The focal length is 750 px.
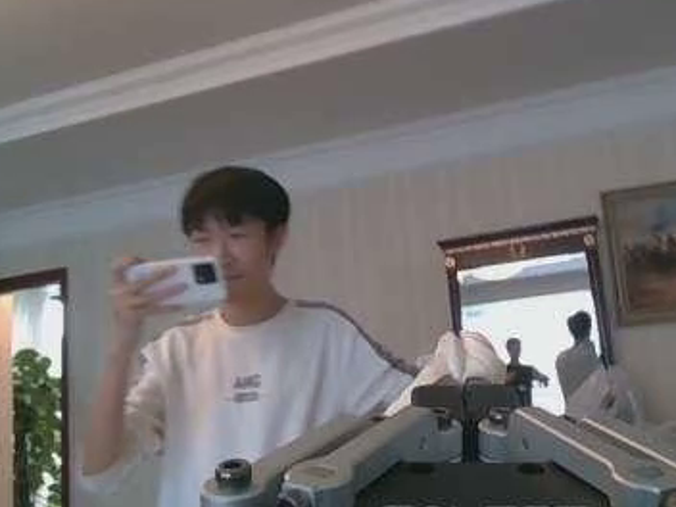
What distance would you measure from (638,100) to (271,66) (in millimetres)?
1632

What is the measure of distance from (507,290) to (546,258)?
0.751ft

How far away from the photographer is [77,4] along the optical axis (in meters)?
2.593

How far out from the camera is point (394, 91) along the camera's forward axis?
126.40 inches

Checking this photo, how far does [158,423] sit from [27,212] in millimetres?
3732

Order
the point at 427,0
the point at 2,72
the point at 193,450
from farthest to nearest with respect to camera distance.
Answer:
the point at 2,72 > the point at 427,0 > the point at 193,450

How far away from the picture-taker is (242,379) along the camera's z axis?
1.433 m

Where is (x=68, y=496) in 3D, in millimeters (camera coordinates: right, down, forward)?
(-1474, 1337, 4375)

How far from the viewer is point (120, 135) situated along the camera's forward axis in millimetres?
3535

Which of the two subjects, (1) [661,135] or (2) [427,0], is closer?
(2) [427,0]

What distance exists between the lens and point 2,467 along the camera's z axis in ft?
15.957

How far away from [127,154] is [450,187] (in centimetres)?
158.6

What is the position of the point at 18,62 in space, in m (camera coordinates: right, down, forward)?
(-1.221, -0.739, 3.005)

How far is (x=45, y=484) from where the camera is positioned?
4.747 metres

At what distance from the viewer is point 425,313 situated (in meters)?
3.580

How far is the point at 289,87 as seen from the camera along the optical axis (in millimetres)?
3104

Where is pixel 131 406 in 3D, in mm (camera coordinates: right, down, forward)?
(-362, 270, 1395)

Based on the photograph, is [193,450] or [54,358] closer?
[193,450]

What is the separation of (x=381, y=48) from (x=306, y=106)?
24.38 inches

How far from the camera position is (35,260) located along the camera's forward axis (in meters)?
4.716

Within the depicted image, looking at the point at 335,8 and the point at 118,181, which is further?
the point at 118,181

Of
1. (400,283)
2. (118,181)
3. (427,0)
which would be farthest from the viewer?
(118,181)

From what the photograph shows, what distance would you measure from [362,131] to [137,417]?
254.5 centimetres
